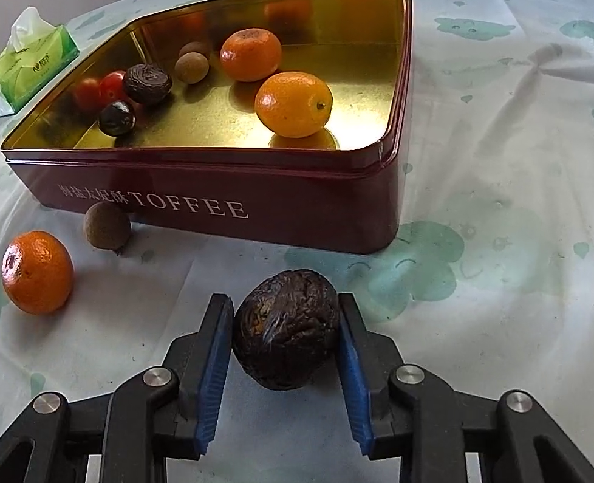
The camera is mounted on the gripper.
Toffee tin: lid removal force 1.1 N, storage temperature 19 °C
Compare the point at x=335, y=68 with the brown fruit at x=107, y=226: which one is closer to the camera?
brown fruit at x=107, y=226

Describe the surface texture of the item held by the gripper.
Dark and wrinkled

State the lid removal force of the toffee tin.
The toffee tin's lid removal force is 1.1 N.

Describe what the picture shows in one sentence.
A black gripper holds a dark, wrinkled round item on a cloth-covered table, in front of a dark red toffee tin with small fruits in and around it.

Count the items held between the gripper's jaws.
One

